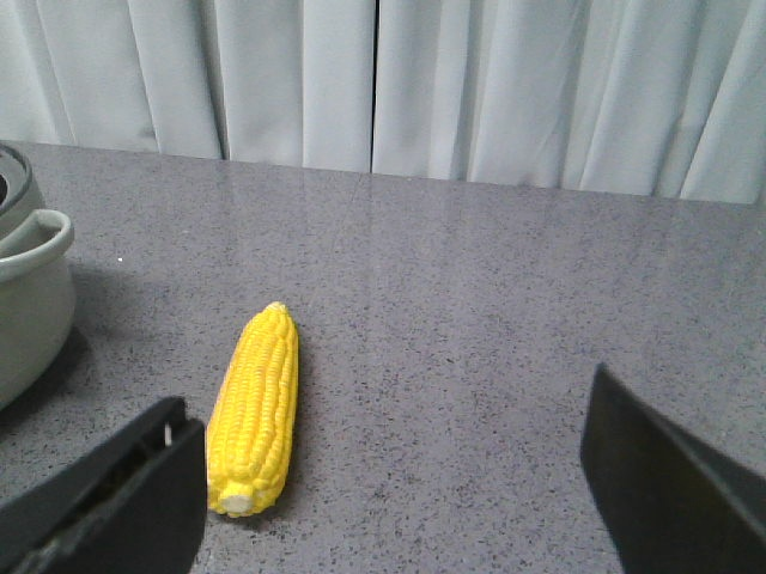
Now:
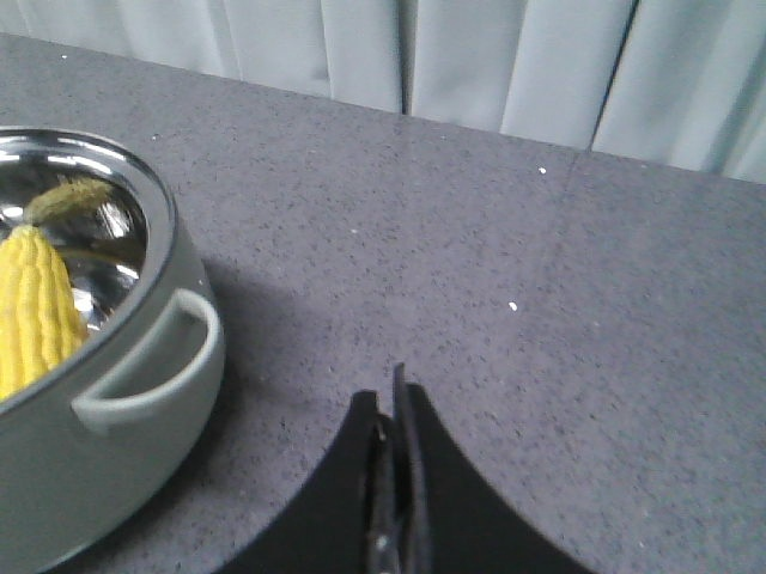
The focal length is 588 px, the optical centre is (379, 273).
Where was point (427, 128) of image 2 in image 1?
[244, 167]
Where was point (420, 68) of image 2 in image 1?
[231, 121]
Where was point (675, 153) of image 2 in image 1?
[429, 169]
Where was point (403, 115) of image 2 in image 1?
[223, 160]
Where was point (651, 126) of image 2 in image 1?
[408, 150]
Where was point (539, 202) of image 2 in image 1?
[333, 205]
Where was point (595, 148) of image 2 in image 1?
[374, 171]
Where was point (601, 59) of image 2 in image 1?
[363, 102]
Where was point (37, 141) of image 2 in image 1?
out of view
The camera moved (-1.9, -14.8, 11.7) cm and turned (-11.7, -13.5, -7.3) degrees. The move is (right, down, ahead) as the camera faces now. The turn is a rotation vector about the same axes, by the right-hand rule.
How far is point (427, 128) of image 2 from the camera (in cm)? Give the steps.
Match in image 1: (244, 167)
Lens distortion: small
Without the rotation = (244, 167) rotated by (11.7, 13.5, 7.3) degrees = (404, 32)
Disparity in y = 32 − 128 = -96 px
Pixels from centre = 32 − 273 = -241 px
Depth = (focal length × move down − pixels from centre × move ahead) / disparity = (588 × (-14.8) − (-241) × 11.7) / (-96) = (-8702.4 − (-2819.7)) / (-96) = -5882.7 / (-96) = 61.3 cm
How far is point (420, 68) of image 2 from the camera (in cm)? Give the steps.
Match in image 1: (231, 121)
Lens distortion: small
Without the rotation = (231, 121) rotated by (11.7, 13.5, 7.3) degrees = (396, -20)
Disparity in y = -20 − 68 = -88 px
Pixels from centre = -20 − 273 = -293 px
Depth = (focal length × move down − pixels from centre × move ahead) / disparity = (588 × (-14.8) − (-293) × 11.7) / (-88) = (-8702.4 − (-3428.1)) / (-88) = -5274.3 / (-88) = 59.9 cm
